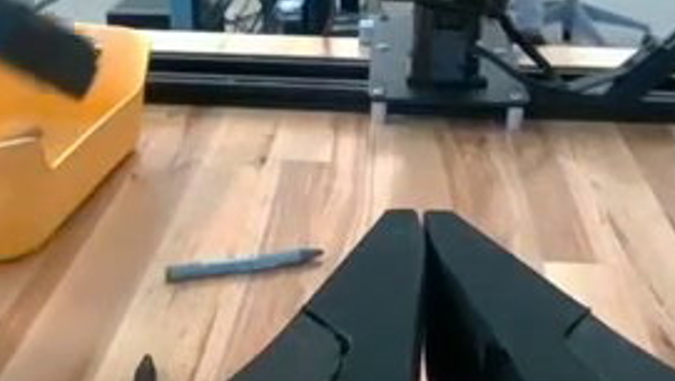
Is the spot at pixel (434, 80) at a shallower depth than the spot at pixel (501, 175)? No
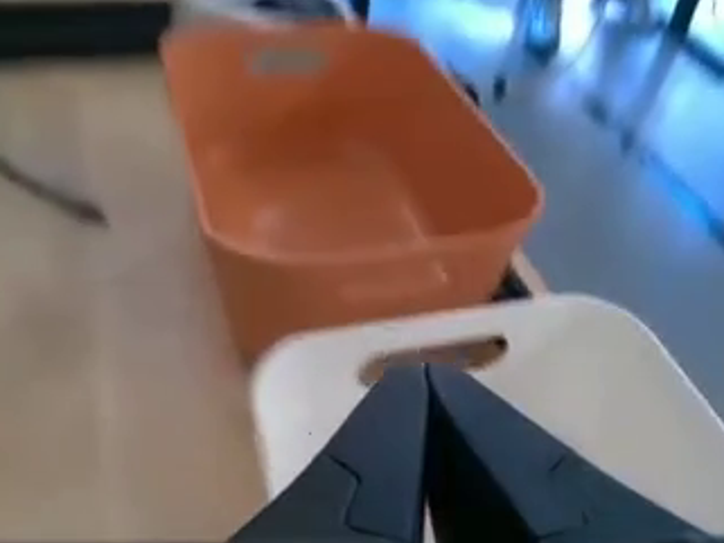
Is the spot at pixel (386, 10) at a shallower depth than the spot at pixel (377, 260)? No
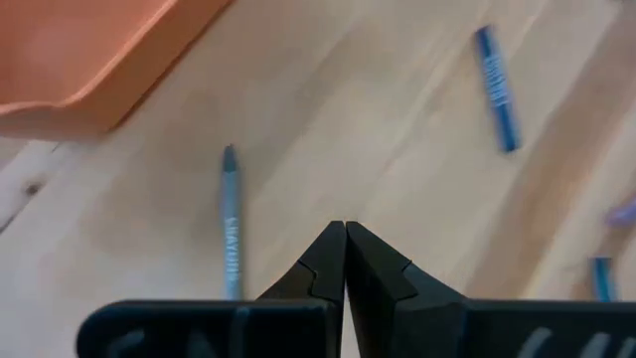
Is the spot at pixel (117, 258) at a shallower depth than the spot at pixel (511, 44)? Yes
